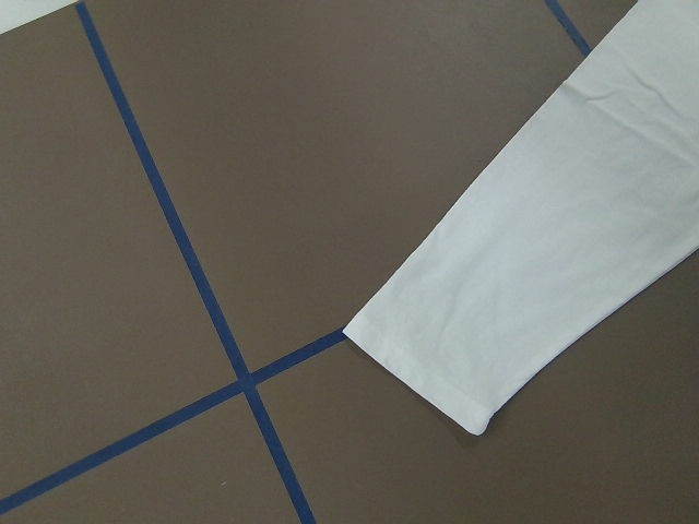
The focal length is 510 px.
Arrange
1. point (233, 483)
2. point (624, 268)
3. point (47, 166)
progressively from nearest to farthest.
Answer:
point (233, 483) < point (624, 268) < point (47, 166)

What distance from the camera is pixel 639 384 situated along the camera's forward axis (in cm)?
39.3

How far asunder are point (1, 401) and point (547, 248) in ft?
1.486

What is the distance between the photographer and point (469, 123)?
447 mm

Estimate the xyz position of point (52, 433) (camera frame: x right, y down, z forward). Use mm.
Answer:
(-229, 130, 389)

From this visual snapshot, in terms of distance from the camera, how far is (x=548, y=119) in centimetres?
44.8

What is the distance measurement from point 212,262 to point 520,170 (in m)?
0.272

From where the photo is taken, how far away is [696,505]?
37.2 centimetres

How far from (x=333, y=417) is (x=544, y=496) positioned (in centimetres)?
16.6

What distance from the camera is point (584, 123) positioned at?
44.6 centimetres

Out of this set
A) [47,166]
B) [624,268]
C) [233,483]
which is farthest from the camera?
[47,166]

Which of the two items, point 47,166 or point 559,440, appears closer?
point 559,440

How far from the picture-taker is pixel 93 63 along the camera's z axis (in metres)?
0.467

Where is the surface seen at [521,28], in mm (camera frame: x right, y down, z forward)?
(159, -219, 470)

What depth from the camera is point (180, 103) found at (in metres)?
0.456

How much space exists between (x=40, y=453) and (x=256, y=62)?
1.216ft

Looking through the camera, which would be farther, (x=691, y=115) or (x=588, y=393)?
(x=691, y=115)

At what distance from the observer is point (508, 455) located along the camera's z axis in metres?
0.382

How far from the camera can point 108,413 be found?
393 mm

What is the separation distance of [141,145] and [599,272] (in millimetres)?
403

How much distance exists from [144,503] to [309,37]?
0.416m

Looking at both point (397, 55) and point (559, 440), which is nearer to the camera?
point (559, 440)

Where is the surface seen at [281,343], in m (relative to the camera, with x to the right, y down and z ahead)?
(-0.055, 0.062, 0.404)
